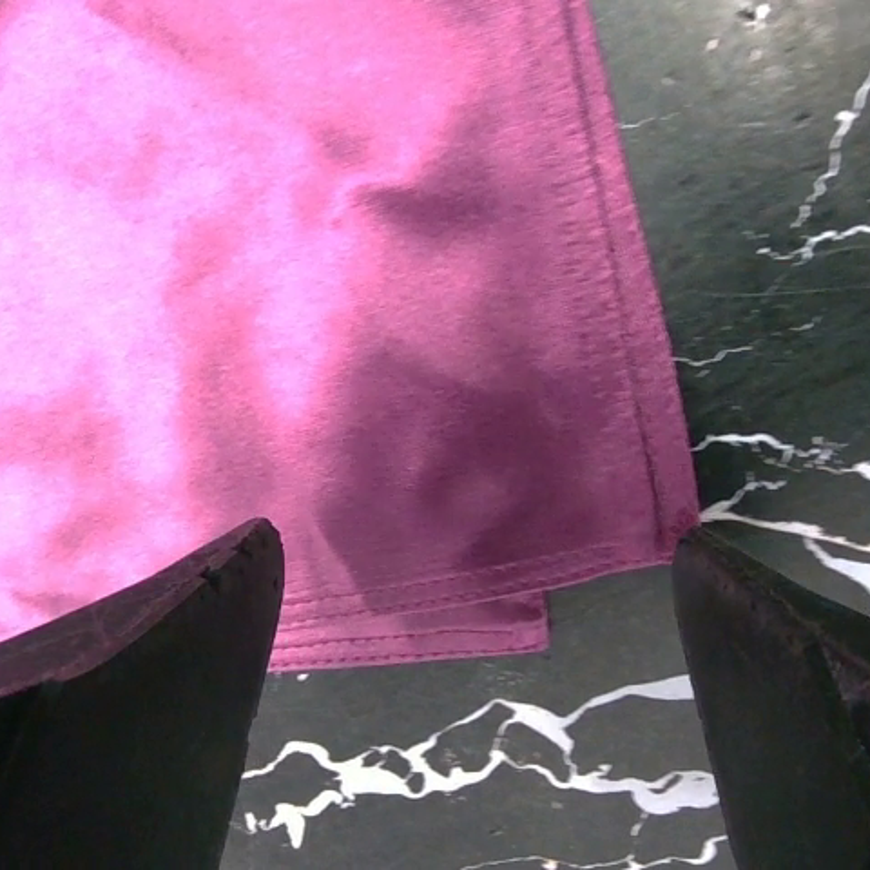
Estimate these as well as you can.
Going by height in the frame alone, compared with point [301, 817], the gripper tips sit higher.
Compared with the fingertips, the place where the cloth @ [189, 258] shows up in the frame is higher.
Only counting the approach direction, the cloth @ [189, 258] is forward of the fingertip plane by 1.6 inches.
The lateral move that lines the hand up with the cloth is 2.1 inches to the left.
